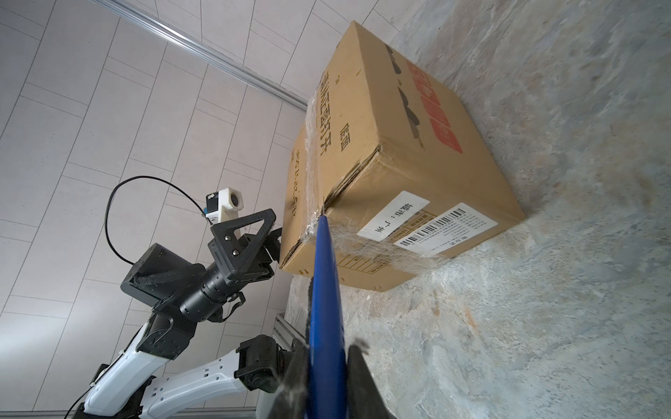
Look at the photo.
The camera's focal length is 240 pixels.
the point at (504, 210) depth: 0.218 meters
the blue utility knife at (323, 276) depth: 0.109 meters
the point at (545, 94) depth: 0.245 meters
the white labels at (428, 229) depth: 0.233 meters
